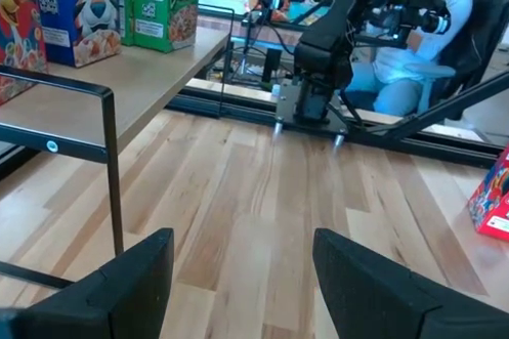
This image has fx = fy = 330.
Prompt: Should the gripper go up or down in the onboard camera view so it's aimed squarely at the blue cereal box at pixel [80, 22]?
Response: Go up.

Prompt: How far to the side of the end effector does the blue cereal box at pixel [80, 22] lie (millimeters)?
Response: That's 129 millimetres left.

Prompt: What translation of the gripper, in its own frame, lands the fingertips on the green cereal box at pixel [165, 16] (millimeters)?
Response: Should be 68 millimetres left, 106 millimetres up and 293 millimetres forward.

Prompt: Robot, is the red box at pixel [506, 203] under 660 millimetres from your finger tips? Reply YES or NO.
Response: YES.

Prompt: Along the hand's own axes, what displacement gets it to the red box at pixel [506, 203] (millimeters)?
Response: The TCP reaches the red box at pixel [506, 203] after a tool-frame translation of 325 millimetres right, 93 millimetres down and 258 millimetres forward.

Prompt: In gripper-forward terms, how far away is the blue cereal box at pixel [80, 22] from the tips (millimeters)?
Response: That'd be 215 millimetres.

